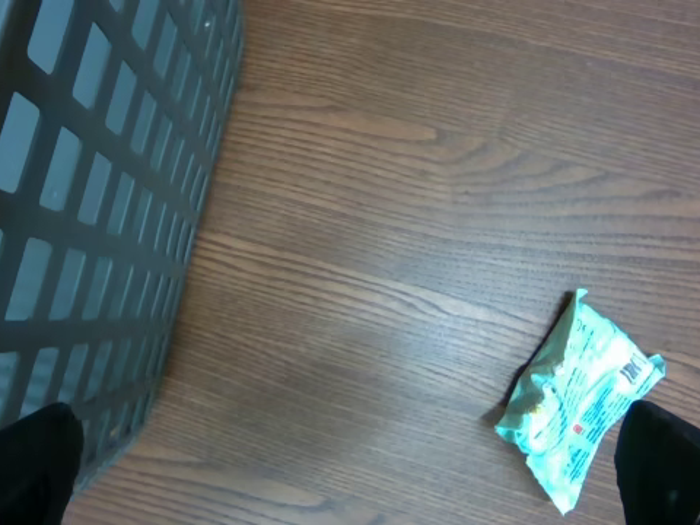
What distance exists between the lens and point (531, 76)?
375mm

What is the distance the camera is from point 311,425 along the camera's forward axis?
0.341 meters

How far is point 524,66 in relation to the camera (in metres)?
0.376

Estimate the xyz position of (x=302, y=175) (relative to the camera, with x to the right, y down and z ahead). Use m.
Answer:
(-0.037, -0.067, 0.366)

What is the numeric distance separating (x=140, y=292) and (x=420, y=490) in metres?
0.234

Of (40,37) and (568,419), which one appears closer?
(40,37)

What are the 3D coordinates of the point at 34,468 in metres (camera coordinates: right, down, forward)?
(-0.053, 0.035, 0.077)

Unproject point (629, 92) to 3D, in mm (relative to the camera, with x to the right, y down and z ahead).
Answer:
(216, -132, 372)

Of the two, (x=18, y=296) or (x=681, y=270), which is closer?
(x=18, y=296)

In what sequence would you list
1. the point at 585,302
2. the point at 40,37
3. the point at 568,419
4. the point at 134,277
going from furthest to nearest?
the point at 585,302 > the point at 568,419 > the point at 134,277 > the point at 40,37

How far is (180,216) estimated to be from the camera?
29.2cm

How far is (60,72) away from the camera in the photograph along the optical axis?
0.440 ft

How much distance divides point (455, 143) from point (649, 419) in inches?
12.03

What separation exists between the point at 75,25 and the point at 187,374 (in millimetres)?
263

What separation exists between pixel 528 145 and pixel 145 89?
0.925 ft

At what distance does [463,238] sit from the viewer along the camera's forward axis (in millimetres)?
358

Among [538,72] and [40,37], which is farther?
[538,72]

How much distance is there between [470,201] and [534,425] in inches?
6.39

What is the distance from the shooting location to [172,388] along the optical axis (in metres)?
0.346

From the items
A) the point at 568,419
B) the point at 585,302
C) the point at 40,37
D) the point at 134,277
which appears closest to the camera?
the point at 40,37

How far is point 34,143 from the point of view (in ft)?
0.425

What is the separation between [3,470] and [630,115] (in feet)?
1.403

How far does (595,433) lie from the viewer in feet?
1.019
